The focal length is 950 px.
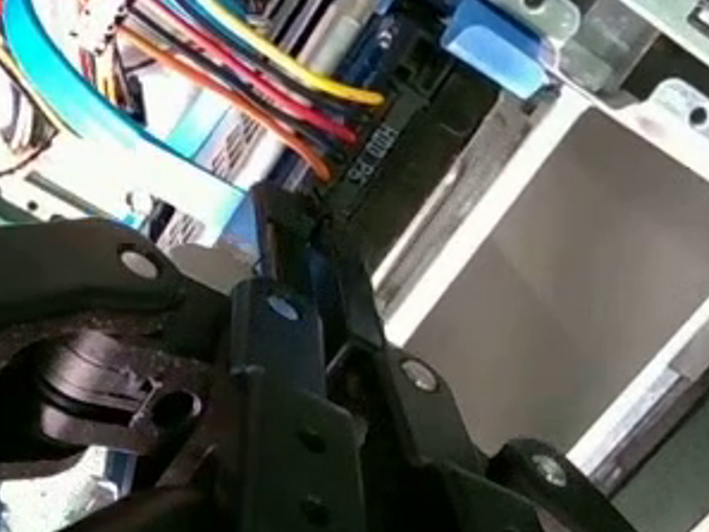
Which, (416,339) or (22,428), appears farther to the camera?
(416,339)

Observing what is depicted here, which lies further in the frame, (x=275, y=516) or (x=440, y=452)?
(x=440, y=452)

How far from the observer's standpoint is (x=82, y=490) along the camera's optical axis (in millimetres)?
348

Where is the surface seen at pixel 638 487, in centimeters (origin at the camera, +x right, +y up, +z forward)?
(5.2, -4.1, 18.0)

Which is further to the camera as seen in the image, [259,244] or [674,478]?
[674,478]

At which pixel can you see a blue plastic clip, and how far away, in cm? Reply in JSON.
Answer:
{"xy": [492, 34], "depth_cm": 15.4}

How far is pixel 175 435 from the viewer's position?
0.114m

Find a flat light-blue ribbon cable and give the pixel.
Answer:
[77, 106]

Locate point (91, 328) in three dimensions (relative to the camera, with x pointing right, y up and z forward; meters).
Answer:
(-0.029, -0.007, 0.102)

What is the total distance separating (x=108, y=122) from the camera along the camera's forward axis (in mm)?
151

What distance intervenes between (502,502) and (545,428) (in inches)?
5.22

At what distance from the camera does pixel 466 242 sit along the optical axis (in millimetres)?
177

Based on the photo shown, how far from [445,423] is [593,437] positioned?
70mm

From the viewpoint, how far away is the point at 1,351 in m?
0.091

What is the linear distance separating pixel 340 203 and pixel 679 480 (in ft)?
0.266

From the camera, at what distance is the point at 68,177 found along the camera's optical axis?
1.015 ft

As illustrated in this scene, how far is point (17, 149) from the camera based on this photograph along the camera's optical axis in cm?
28.9

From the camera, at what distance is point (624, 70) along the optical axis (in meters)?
0.170

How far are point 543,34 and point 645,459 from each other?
3.09 inches
